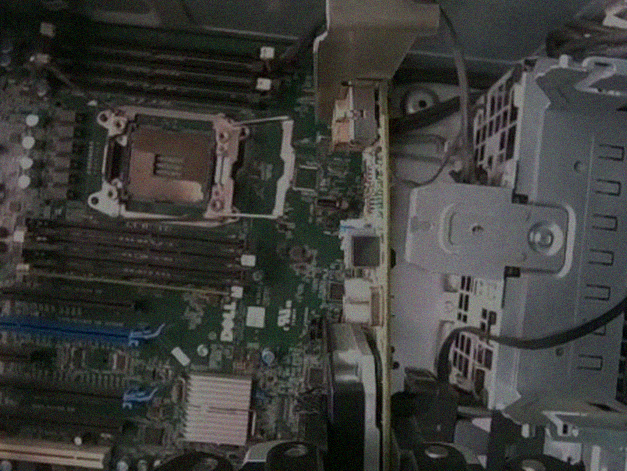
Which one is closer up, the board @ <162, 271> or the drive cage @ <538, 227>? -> the drive cage
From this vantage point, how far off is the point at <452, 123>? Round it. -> 39 cm
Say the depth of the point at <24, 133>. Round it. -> 37 cm
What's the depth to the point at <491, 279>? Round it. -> 29 cm
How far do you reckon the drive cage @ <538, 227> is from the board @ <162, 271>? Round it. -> 24 cm
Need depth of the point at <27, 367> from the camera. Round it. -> 37 cm
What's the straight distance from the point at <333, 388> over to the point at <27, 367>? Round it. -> 31 cm
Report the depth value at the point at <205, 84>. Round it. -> 37 cm
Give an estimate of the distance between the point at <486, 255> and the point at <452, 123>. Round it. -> 14 cm
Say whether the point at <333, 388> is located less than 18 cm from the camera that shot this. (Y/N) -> Y
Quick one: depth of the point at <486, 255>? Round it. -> 29 cm
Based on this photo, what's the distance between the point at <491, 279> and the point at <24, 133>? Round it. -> 32 cm
